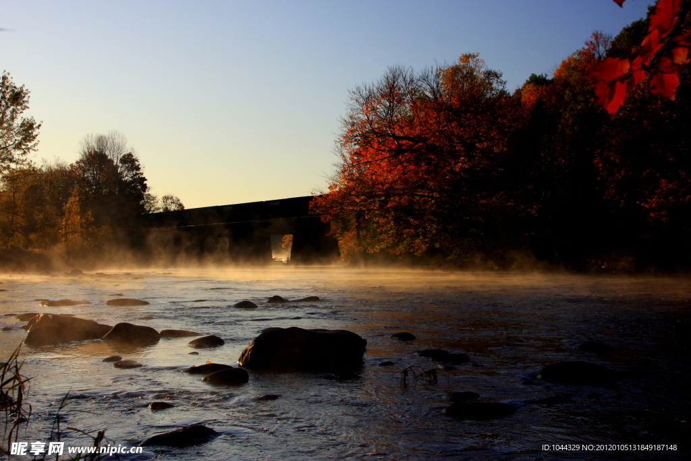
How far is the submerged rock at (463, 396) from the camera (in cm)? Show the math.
Endpoints: (447, 397), (479, 395)
Actual size: about 29.0 cm
Size in pixels = sqrt((479 - 447)^2 + (397 - 395)^2) = 32 px
Focal length: about 560 px
Distance from the camera = focal length * actual size / size in pixels = 560 * 29.0 / 32 = 507.5 cm
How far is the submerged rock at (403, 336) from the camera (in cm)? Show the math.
Endpoints: (391, 337), (415, 337)
Actual size: about 37.3 cm
Size in pixels = 415 - 391 = 24 px
Distance from the camera = focal length * actual size / size in pixels = 560 * 37.3 / 24 = 870.3 cm
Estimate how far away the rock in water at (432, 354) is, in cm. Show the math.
Endpoints: (417, 352), (448, 352)
Actual size: about 38.9 cm
Size in pixels = 448 - 417 = 31 px
Distance from the camera = focal length * actual size / size in pixels = 560 * 38.9 / 31 = 702.7 cm
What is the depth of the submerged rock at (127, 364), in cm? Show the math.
Endpoints: (113, 364), (142, 364)
Actual size: about 34.7 cm
Size in pixels = 142 - 113 = 29 px
Distance from the camera = focal length * actual size / size in pixels = 560 * 34.7 / 29 = 670.1 cm
